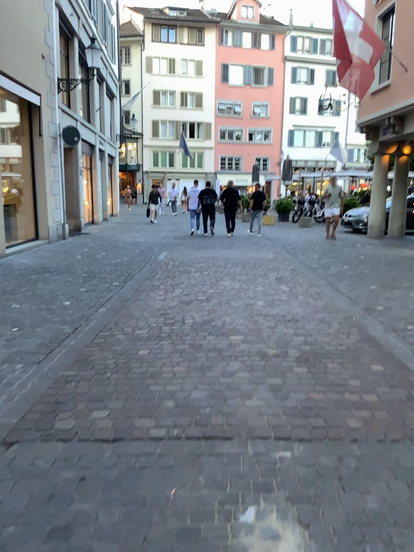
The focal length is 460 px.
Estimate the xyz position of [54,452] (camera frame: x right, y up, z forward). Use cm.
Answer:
(-75, -91, 226)

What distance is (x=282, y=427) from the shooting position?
8.22 feet

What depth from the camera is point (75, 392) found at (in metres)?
2.98

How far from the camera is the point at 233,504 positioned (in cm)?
185

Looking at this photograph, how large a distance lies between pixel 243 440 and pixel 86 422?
89cm

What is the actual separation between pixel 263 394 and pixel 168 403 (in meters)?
0.60

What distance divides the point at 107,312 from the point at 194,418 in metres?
2.62

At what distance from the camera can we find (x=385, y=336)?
4.20 metres

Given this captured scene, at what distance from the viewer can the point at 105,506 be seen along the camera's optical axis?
6.06 ft

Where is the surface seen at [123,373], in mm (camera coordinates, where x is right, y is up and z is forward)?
(-601, -745, 3297)

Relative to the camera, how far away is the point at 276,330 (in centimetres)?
430

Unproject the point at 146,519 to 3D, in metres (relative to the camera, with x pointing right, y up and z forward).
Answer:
(-0.23, -0.97, 1.77)

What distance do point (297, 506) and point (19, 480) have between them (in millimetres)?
1218

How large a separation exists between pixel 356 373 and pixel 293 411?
835mm

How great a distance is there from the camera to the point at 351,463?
2156 millimetres

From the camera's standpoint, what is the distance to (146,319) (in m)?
4.70

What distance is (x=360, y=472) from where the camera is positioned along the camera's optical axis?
2084 millimetres
